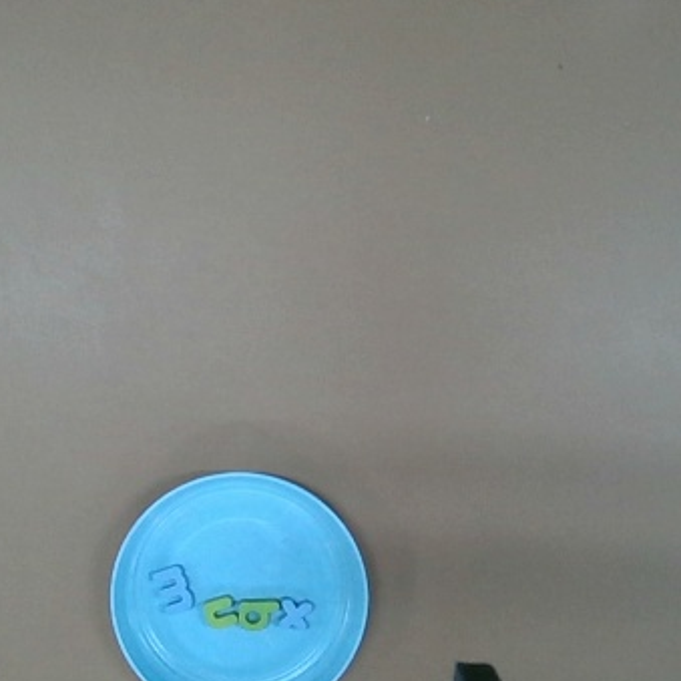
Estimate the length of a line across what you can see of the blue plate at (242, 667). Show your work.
Actual size: about 20.0 cm
Edge pixels: (111, 598), (368, 598)
Size in the image = 368 - 111 = 257 px
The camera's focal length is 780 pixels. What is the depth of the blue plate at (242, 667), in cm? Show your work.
Depth = focal length * actual size / size in the image = 780 * 20.0 / 257 = 60.7 cm
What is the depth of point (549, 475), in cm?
62.0
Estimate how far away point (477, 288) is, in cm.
60.9
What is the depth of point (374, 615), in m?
0.627
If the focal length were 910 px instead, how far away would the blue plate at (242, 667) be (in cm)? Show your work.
Depth = focal length * actual size / size in the image = 910 * 20.0 / 257 = 70.8 cm
